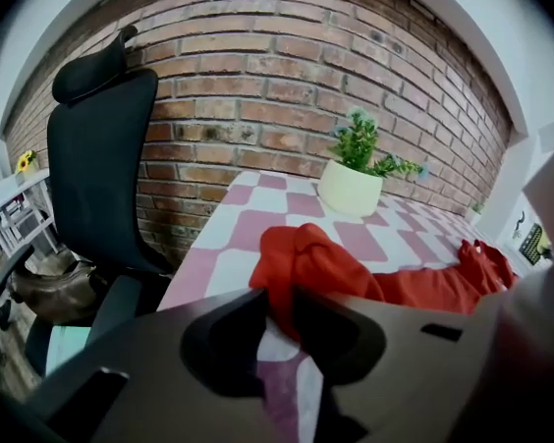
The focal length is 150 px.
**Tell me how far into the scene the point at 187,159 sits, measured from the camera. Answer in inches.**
14.4 inches.

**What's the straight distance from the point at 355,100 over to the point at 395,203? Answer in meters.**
0.302 meters.

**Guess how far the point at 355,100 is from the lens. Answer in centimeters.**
28.4 centimeters.

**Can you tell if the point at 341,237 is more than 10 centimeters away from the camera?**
Yes.

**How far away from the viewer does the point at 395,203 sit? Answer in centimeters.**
35.9 centimeters.

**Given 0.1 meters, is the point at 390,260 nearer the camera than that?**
No.

